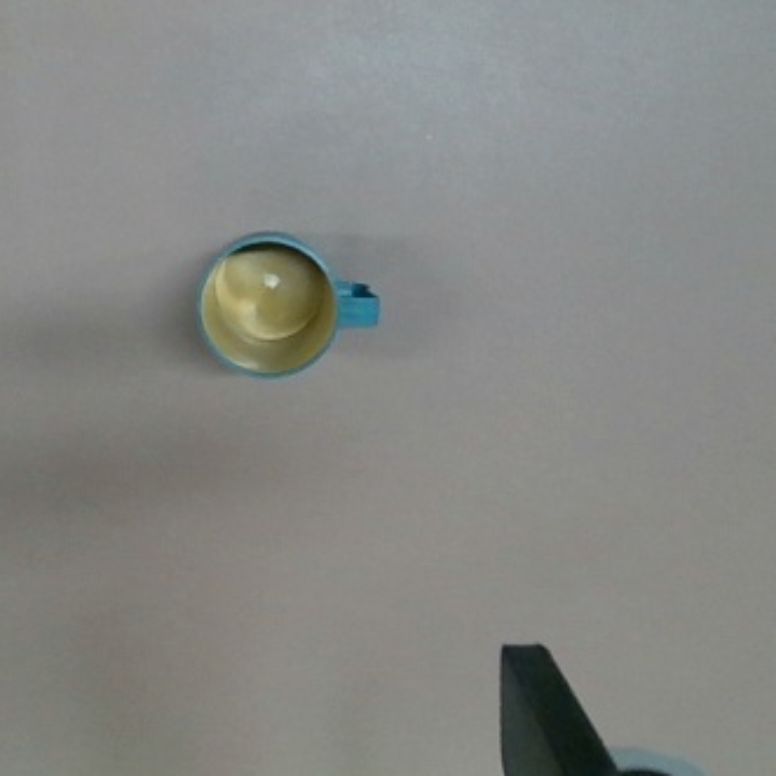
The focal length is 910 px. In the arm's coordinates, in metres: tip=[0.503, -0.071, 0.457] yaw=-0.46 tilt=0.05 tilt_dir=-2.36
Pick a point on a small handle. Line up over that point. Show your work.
Small handle: pixel (359, 305)
Where the gripper would land: (282, 315)
Offset right in the image ≈ 0.050 m
Offset up in the image ≈ 0.008 m
Image right, in the arm's axes = (cos(yaw), sin(yaw)) = (cos(-0.46), sin(-0.46)) = (0.896, -0.444)
Image up, in the arm's axes = (-sin(yaw), cos(yaw)) = (0.444, 0.896)
Move = offset right × image right + offset up × image up = 0.050 × (0.896, -0.444) + 0.008 × (0.444, 0.896) = (0.048, -0.015) m
Goal = tip + move = (0.503, -0.071) + (0.048, -0.015) = (0.551, -0.086) m
Distance to move = √(0.048² + (-0.015)²) = 0.050 m
Lined up before moving (within 0.02 m)? 0.050 ≥ 0.02, so no
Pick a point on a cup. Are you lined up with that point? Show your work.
Cup: pixel (275, 305)
Where the gripper would land: (282, 315)
Offset right in the image ≈ -0.004 m
Offset up in the image ≈ 0.007 m
Image right, in the arm's axes = (cos(yaw), sin(yaw)) = (cos(-0.46), sin(-0.46)) = (0.896, -0.444)
Image up, in the arm's axes = (-sin(yaw), cos(yaw)) = (0.444, 0.896)
Move = offset right × image right + offset up × image up = -0.004 × (0.896, -0.444) + 0.007 × (0.444, 0.896) = (0.000, 0.008) m
Goal = tip + move = (0.503, -0.071) + (0.000, 0.008) = (0.503, -0.063) m
Distance to move = √(0.000² + 0.008²) = 0.008 m
Lined up (within 0.02 m)? 0.008 < 0.02, so yes
